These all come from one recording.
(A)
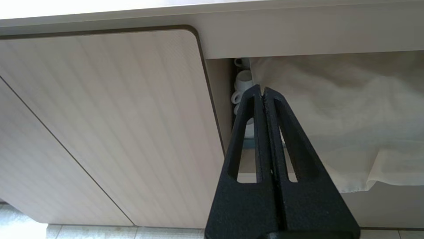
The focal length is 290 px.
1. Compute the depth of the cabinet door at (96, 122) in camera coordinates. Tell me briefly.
Somewhere near 67.8 centimeters.
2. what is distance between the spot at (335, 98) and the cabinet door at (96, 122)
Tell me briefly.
I'd say 57.7 centimeters.
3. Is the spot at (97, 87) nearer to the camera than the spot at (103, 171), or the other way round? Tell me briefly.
The spot at (97, 87) is nearer the lens.
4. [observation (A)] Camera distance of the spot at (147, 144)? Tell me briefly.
71.7 centimeters, roughly.
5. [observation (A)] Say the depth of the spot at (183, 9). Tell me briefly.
It's 44.4 centimeters away.
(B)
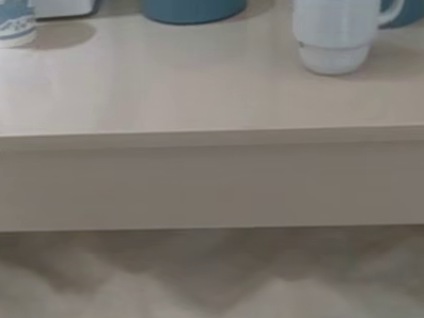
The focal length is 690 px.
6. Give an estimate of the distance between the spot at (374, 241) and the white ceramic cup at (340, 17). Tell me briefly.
35.4 centimeters
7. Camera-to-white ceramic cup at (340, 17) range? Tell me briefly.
It's 60.2 centimeters away.
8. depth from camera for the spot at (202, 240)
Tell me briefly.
Maybe 89.1 centimeters.
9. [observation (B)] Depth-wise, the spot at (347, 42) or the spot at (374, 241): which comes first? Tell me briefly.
That would be the spot at (347, 42).
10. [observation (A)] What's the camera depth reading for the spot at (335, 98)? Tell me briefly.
It's roughly 70.3 centimeters from the lens.
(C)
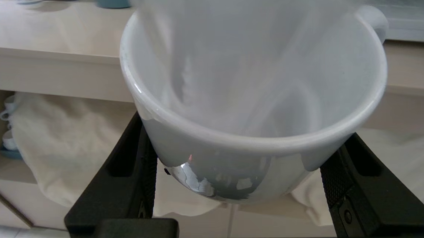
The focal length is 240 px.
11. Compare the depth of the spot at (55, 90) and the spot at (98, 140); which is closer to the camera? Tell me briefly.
The spot at (55, 90).
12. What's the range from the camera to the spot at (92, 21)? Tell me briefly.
It's about 52.1 centimeters away.
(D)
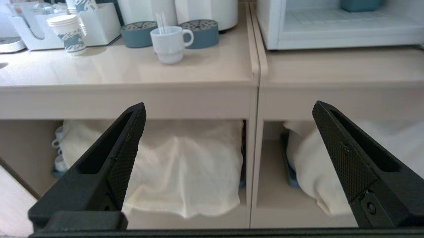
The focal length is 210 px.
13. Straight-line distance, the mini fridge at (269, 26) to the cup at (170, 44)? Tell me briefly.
About 22.9 centimeters apart.
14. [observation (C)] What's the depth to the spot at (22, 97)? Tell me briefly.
Maybe 78.9 centimeters.
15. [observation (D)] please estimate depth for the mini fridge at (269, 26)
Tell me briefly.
About 48.9 centimeters from the camera.
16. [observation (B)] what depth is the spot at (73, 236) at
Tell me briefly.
Approximately 89.8 centimeters.
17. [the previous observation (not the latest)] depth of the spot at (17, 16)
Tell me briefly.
52.9 centimeters or so.
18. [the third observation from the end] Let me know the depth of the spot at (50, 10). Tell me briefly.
About 78.2 centimeters.
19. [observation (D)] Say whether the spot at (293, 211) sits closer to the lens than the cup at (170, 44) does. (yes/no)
No.
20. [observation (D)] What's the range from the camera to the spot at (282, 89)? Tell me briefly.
44.7 centimeters.
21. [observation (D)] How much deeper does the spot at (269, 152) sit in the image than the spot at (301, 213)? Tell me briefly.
That's about 17.4 centimeters.
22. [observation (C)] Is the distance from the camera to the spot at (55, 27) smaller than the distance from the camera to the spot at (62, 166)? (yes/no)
Yes.
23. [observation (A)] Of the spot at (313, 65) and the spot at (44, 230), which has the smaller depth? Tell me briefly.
The spot at (313, 65) is closer to the camera.
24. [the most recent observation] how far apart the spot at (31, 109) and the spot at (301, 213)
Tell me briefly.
It comes to 86.8 centimeters.
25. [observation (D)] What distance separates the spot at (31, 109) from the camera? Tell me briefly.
The camera is 55.1 centimeters from the spot at (31, 109).
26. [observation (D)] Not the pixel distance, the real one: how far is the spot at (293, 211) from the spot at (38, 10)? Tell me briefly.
Looks like 102.9 centimeters.
